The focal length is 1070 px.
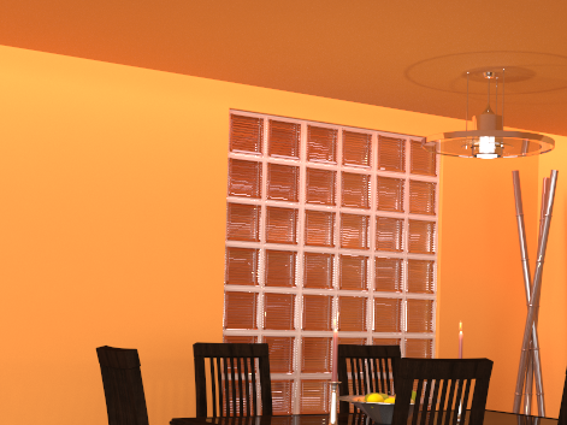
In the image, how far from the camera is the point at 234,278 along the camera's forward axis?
14.0ft

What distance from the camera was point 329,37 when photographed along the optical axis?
10.4ft

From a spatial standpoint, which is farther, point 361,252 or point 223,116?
point 361,252

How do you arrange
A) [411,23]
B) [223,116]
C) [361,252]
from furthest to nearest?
[361,252], [223,116], [411,23]

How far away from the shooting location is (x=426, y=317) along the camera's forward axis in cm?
473

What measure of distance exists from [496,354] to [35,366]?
2.17m

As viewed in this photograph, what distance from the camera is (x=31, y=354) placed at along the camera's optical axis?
3805mm

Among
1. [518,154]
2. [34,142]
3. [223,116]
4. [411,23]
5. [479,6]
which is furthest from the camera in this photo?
[223,116]

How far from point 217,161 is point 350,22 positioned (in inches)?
53.3

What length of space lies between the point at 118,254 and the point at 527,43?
1.71 metres

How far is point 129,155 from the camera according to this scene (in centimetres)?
405

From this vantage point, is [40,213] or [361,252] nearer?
[40,213]

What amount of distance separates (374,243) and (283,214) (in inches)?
18.5

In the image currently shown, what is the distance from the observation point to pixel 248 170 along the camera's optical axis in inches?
170

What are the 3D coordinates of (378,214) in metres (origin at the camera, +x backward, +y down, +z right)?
(-4.63, 0.01, 0.41)

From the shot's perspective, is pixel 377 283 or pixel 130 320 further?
pixel 377 283

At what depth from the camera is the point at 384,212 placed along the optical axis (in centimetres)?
465

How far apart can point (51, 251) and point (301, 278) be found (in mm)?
1069

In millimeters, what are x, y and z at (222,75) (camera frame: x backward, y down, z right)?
(-3709, -466, -208)

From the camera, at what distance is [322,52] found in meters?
3.35

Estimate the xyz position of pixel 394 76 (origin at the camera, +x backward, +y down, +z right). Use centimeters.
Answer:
(-363, -46, 37)

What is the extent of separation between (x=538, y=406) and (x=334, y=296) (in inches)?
41.1

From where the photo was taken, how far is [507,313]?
195 inches
